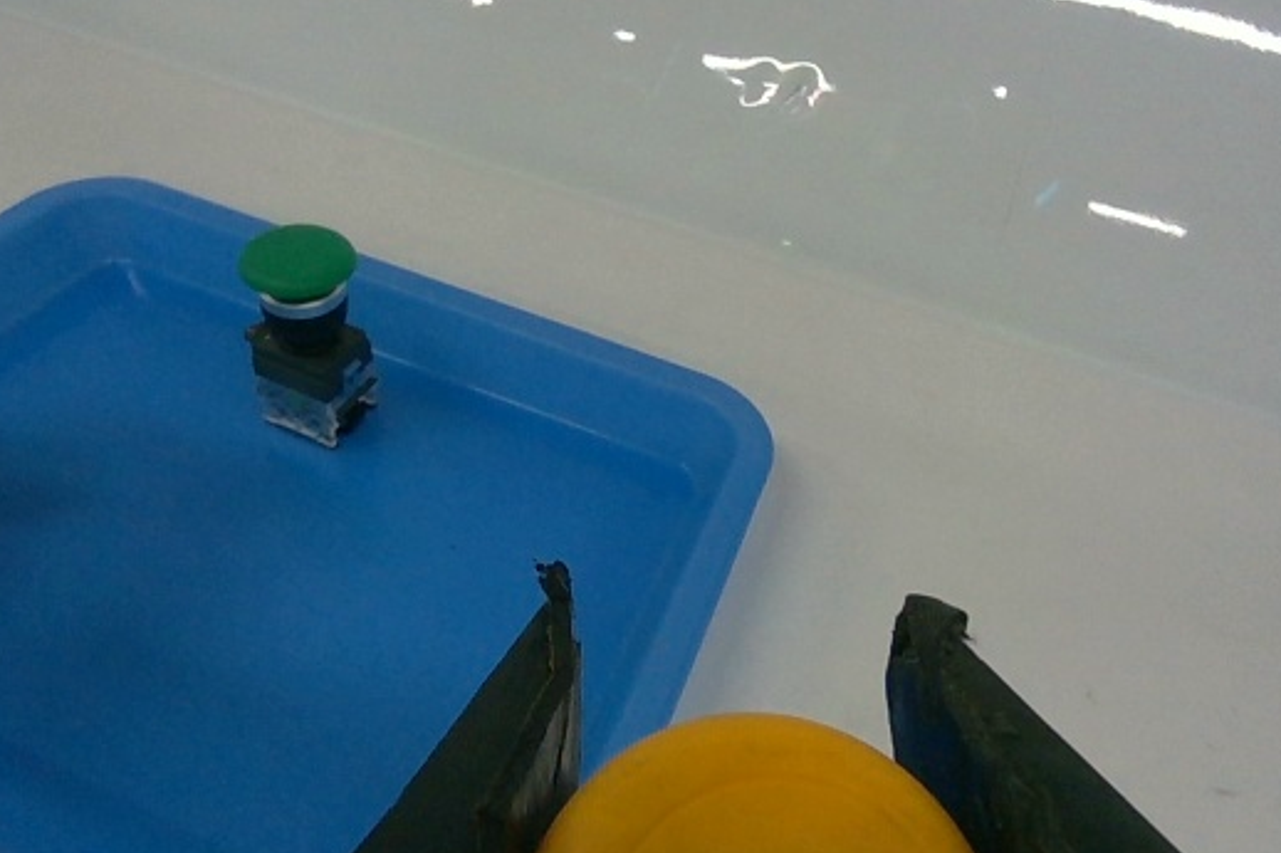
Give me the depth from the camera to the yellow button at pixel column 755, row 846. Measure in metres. 0.068 m.
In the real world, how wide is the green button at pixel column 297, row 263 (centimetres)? 3.7 cm.
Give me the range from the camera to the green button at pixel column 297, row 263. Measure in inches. 12.8 in.
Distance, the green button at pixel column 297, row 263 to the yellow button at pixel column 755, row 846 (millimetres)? 295 mm.
